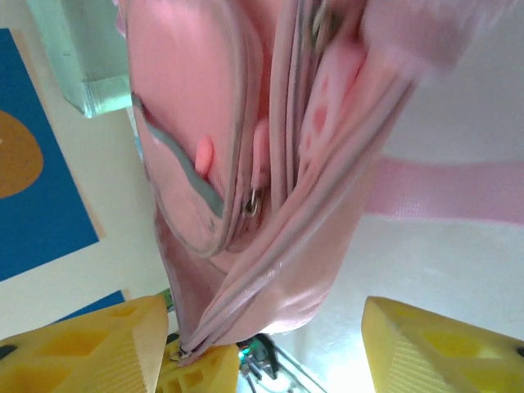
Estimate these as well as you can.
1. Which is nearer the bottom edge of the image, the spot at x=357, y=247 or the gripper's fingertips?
The gripper's fingertips are nearer the bottom of the image than the spot at x=357, y=247.
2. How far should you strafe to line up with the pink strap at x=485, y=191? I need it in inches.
From here, 3.8 inches to the right.
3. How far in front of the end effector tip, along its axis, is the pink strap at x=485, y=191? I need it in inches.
About 2.3 inches along the axis.
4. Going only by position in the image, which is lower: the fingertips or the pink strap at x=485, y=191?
In the image, the fingertips appear lower than the pink strap at x=485, y=191.
